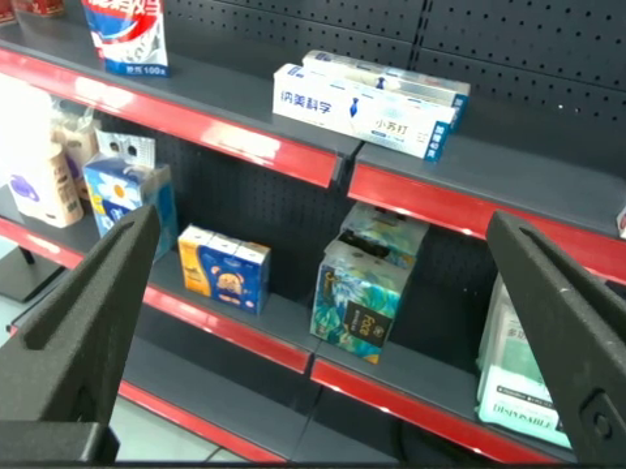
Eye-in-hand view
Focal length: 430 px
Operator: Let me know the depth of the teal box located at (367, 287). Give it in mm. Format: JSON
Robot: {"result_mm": 654}
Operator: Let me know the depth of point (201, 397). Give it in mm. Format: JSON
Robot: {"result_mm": 1035}
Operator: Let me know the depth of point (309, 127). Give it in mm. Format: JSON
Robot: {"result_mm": 543}
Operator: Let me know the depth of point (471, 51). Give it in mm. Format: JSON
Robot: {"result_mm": 659}
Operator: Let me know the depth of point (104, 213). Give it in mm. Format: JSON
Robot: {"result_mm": 815}
